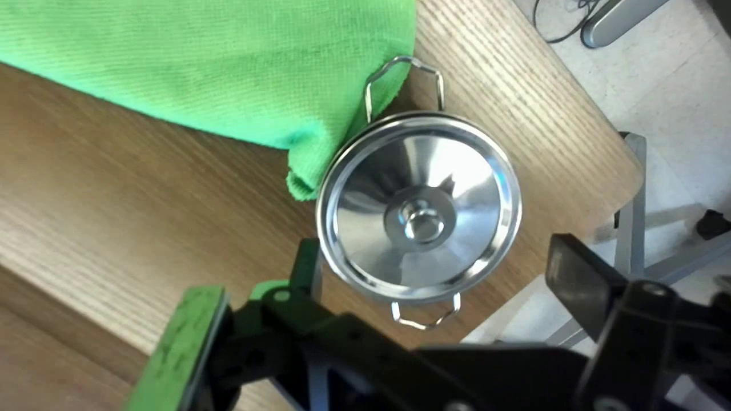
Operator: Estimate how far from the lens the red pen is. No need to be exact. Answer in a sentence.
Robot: This photo doesn't show any red pen.
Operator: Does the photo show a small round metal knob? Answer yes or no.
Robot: Yes.
